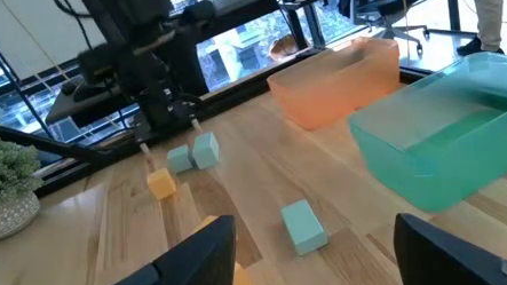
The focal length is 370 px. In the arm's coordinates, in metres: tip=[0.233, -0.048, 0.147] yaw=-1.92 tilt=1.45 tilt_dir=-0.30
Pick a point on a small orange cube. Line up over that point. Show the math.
Small orange cube: at (159, 183)
Going straight down, the gripper lands: below the picture
Error right in the picture: about -0.239 m
Error up in the picture: about 0.356 m
Picture right, in the arm's axes = (cos(yaw), sin(yaw)) = (cos(-1.92), sin(-1.92)) = (-0.342, -0.940)
Picture up, in the arm's axes = (-sin(yaw), cos(yaw)) = (0.940, -0.342)
Move = error right * picture right + error up * picture up = -0.239 * (-0.342, -0.940) + 0.356 * (0.940, -0.342) = (0.416, 0.103) m
Goal = tip + move = (0.233, -0.048) + (0.416, 0.103) = (0.649, 0.055) m
Distance to move = sqrt(0.416^2 + 0.103^2) = 0.429 m
Lined up before moving (within 0.02 m)? 0.429 >= 0.02, so no
